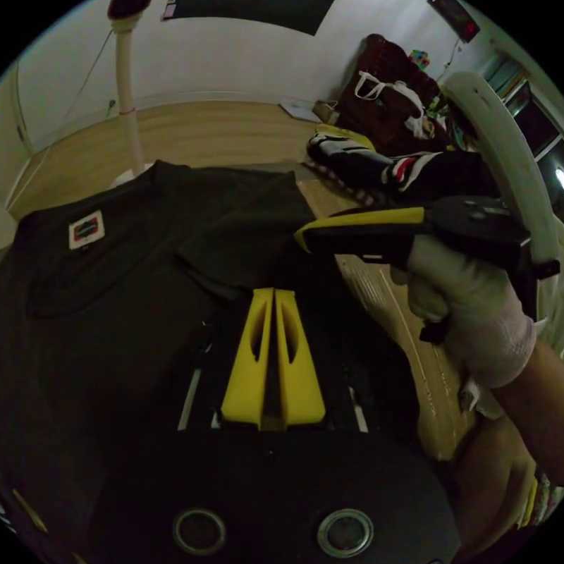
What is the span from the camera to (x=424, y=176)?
404 millimetres

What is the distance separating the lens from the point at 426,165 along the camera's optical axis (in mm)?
400

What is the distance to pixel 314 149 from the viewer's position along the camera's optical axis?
0.439 metres

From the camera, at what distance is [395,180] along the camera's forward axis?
404 mm

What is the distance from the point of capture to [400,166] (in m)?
0.407

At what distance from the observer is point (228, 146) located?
56.17 inches

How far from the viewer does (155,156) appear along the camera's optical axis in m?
1.189

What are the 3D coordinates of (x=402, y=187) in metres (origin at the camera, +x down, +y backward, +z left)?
(-0.236, -0.408, -0.292)

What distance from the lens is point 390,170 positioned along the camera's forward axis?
40.3 cm

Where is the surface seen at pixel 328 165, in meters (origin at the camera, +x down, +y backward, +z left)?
(-0.286, -0.438, -0.113)

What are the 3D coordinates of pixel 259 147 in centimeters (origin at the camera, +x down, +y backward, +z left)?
(-117.4, -152.3, 18.3)

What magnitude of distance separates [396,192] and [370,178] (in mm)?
71

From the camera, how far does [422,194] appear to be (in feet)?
1.355
